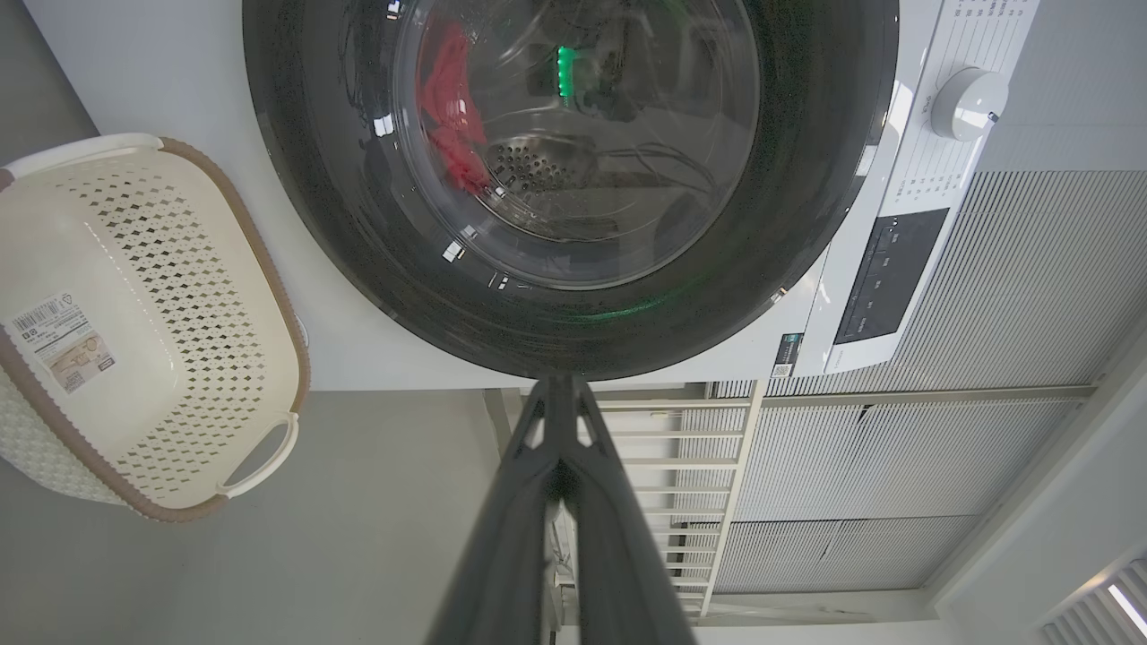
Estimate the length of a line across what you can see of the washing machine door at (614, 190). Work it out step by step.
Physical span ≈ 47.3 cm
Edge pixels: (287, 190), (856, 190)
Apparent span = 856 - 287 = 569 px
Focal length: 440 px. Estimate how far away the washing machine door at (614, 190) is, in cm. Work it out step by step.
Depth = focal length * physical span / apparent span = 440 * 47.3 / 569 = 36.6 cm
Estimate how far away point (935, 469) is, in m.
2.179
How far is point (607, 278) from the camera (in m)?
0.441
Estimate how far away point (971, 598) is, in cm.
265.0
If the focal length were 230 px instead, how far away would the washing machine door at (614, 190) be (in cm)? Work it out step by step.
Depth = focal length * physical span / apparent span = 230 * 47.3 / 569 = 19.1 cm
